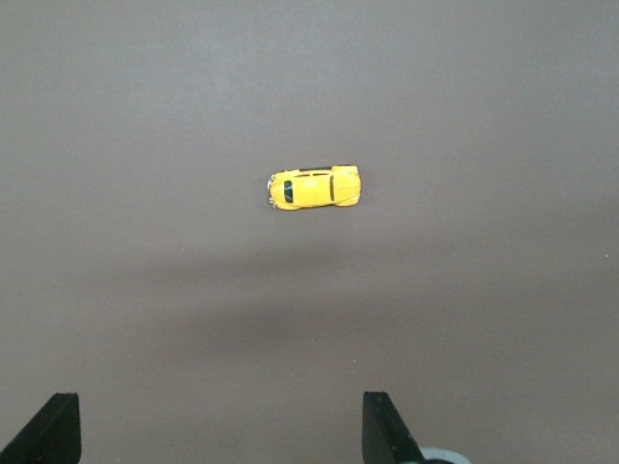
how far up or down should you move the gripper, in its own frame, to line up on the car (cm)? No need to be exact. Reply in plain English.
In the gripper frame, the car's up/down displacement from the approach line is 6 cm up.

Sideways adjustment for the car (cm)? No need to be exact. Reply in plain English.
Relative to the jaws, the side-to-side position of the car is 8 cm right.

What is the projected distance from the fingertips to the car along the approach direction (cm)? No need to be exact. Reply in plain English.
The forward offset of the car from the gripper's fingertips along the gripper's pointing direction is 40 cm.

